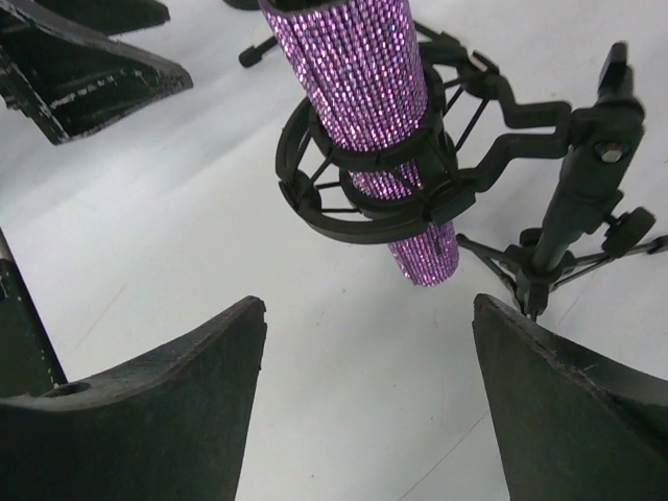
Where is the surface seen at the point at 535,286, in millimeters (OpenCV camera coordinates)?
(113, 20, 242)

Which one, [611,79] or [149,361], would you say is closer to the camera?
[149,361]

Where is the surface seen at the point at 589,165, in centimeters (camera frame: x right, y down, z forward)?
(8.8, -2.9, 14.7)

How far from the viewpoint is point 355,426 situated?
299 millimetres

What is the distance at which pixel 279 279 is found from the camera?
1.172ft

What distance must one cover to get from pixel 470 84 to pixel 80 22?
294mm

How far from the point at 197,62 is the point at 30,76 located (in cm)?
26.2

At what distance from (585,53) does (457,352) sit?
0.963 ft

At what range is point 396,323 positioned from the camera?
0.321 m

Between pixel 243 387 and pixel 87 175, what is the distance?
403mm

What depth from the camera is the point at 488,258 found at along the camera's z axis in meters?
0.309

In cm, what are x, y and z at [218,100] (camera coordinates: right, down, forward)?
(-11.3, -14.8, 45.4)

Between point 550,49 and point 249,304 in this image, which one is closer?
point 249,304

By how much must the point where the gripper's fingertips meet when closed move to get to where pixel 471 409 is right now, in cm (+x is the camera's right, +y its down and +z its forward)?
(7.8, 8.6, 13.7)

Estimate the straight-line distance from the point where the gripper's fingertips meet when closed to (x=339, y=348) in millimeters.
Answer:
182

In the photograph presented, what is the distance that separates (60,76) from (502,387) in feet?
0.898

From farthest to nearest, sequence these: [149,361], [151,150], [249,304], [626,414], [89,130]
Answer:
[151,150]
[89,130]
[249,304]
[149,361]
[626,414]

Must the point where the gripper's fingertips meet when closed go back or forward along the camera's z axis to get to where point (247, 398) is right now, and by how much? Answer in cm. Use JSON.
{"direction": "back", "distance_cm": 2.2}

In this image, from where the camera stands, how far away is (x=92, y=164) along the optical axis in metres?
0.454

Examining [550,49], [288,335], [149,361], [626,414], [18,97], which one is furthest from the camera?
[550,49]

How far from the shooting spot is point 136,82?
0.275 meters

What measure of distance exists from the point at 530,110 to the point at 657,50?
1.069 ft

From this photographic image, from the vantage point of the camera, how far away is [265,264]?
14.37 inches

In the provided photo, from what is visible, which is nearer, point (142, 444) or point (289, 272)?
point (142, 444)

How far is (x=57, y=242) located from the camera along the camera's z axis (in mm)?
422

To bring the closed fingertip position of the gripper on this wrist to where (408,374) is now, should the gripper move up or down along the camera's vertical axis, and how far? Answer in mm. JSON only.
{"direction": "down", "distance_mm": 67}

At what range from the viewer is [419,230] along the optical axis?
0.529ft
